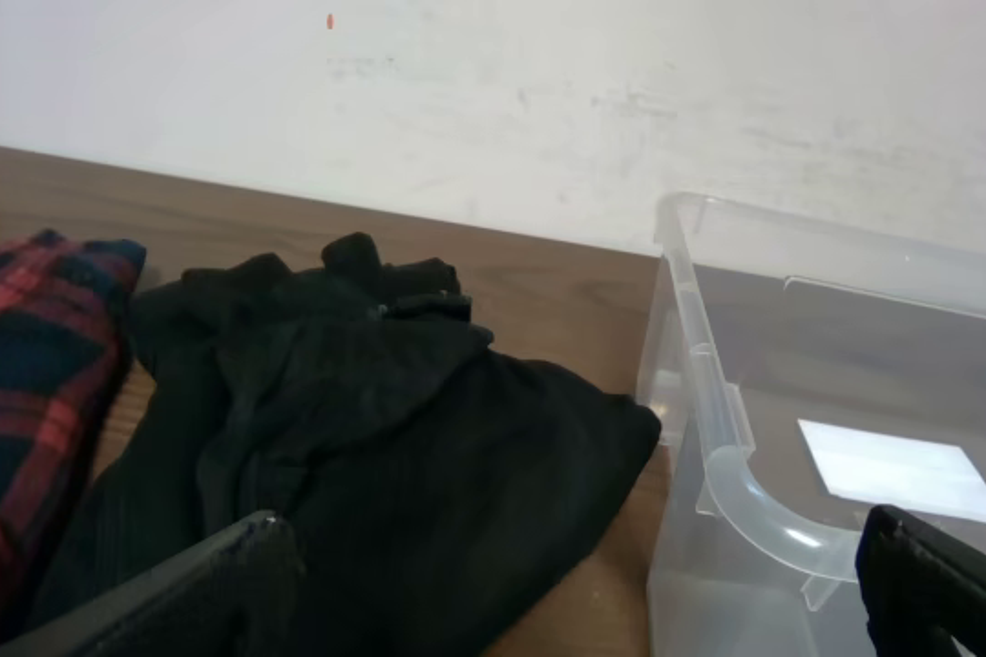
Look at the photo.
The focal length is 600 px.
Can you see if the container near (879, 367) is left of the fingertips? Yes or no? No
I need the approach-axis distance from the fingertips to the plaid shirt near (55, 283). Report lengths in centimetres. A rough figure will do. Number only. 23
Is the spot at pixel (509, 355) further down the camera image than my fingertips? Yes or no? No
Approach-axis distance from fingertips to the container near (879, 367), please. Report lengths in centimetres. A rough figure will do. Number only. 30
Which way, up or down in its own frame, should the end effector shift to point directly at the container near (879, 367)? down
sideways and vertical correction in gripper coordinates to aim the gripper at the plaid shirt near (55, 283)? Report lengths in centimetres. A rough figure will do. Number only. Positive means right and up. (-28, -5)
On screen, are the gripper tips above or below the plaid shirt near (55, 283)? Below
